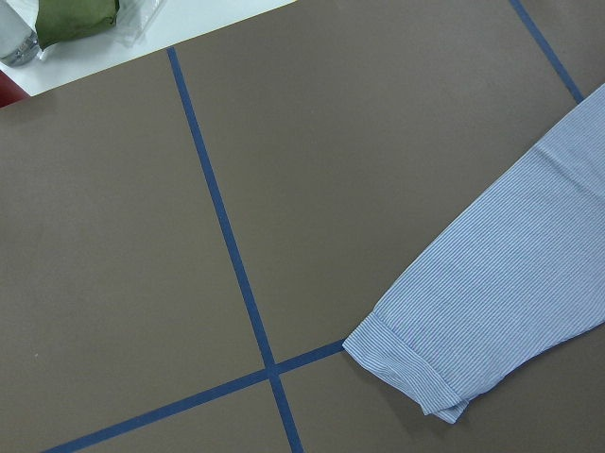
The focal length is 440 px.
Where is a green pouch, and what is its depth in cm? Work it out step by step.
Location: (63, 19)
Opposite edges: (36, 24), (114, 24)
Span in pixels = 114 - 36 = 78 px
Real span ~ 11.3 cm
Distance = focal length * real span / span in pixels = 440 * 11.3 / 78 = 63.7 cm
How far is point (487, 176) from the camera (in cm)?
44.9
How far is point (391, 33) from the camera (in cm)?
50.9
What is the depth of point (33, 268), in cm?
45.9
